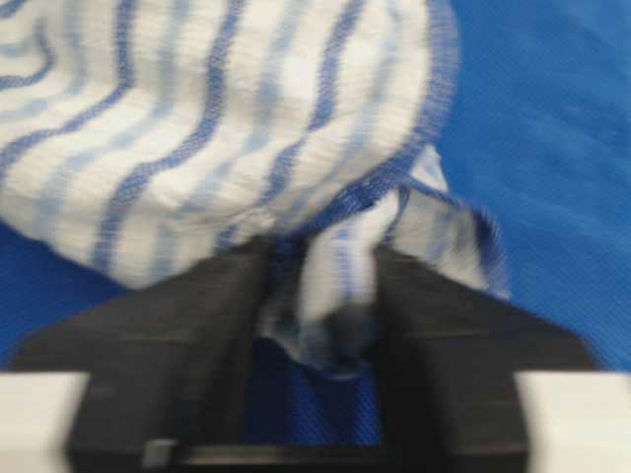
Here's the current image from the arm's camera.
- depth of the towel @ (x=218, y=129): 14.9 centimeters.
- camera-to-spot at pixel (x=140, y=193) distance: 14.0 centimeters.
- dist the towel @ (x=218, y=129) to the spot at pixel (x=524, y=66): 7.5 centimeters.
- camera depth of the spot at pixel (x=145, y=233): 14.4 centimeters.
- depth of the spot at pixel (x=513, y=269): 13.9 centimeters.
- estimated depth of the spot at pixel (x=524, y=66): 15.2 centimeters.
